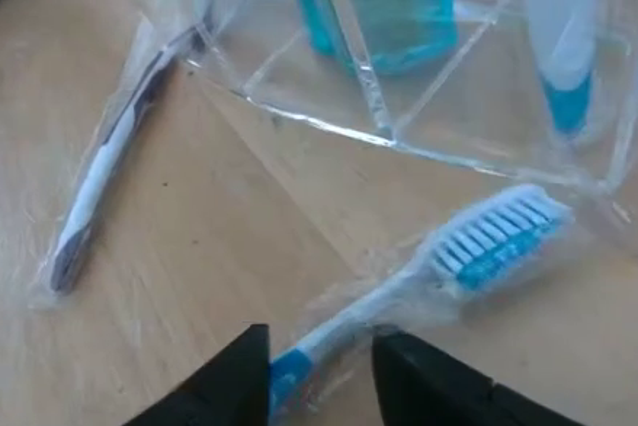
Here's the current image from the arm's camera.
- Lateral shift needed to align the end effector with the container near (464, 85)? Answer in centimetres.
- right by 4.4 centimetres
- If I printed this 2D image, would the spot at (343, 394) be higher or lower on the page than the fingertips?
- lower
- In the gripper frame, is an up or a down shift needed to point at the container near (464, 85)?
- up
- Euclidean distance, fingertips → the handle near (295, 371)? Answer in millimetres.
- 9 millimetres
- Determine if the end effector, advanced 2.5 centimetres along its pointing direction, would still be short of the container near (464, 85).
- yes
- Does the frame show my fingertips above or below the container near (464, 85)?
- below
